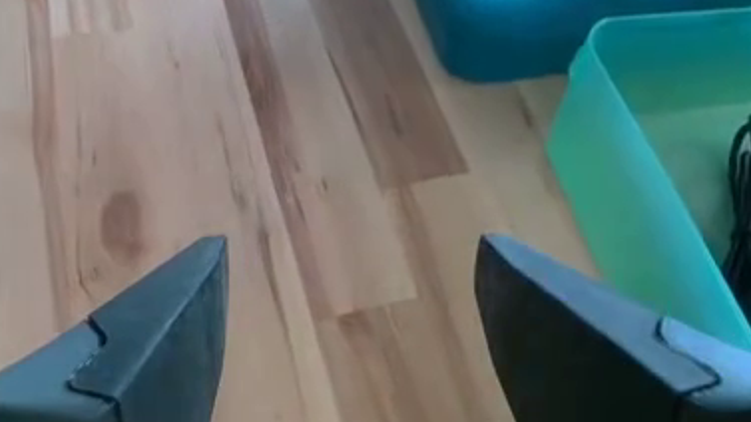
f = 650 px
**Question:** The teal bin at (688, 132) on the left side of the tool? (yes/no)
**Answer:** no

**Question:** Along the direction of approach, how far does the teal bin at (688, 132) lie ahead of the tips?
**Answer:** 7.9 in

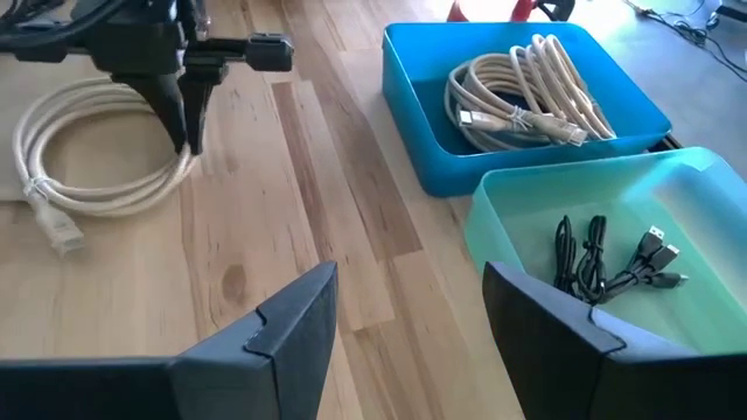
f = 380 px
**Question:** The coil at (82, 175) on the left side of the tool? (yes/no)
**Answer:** yes

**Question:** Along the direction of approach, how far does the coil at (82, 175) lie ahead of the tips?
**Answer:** 8.1 in

